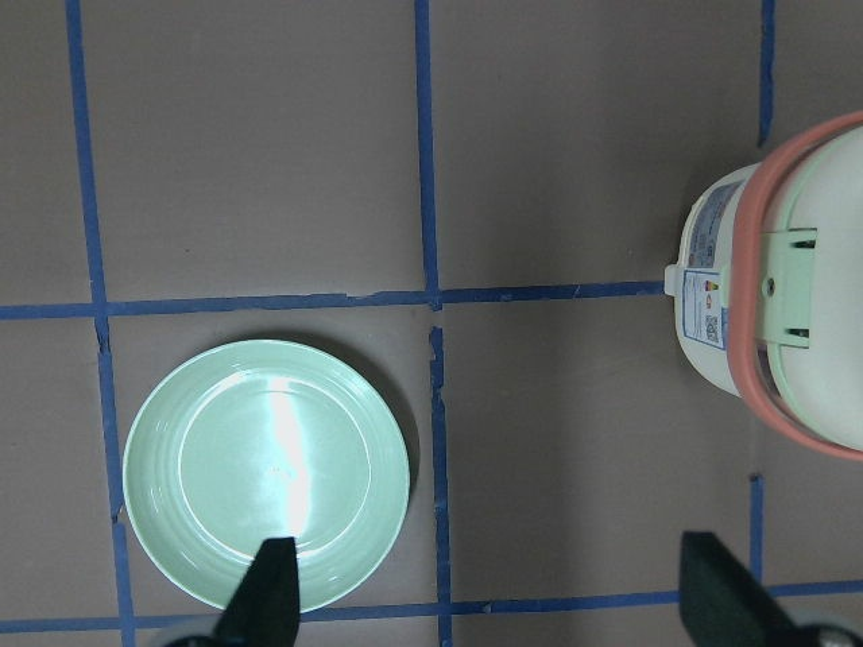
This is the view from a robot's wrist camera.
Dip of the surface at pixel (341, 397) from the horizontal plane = 9 degrees
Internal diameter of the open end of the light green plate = 19.4 centimetres
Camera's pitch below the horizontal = 84 degrees
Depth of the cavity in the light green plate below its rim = 1.3 centimetres
